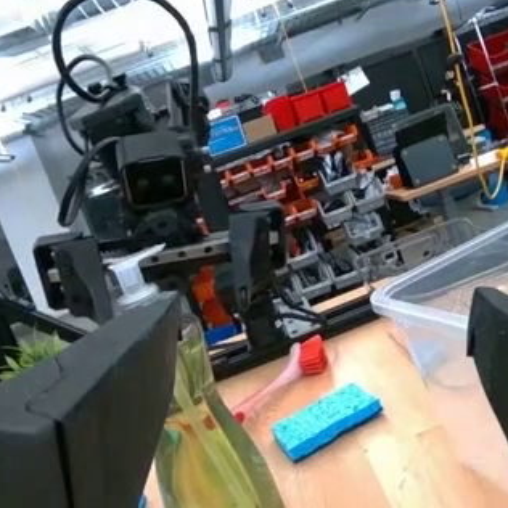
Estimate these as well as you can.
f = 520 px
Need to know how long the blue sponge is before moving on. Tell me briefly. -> 10.4 centimeters or so.
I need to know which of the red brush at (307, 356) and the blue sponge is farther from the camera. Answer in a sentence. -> I think the red brush.
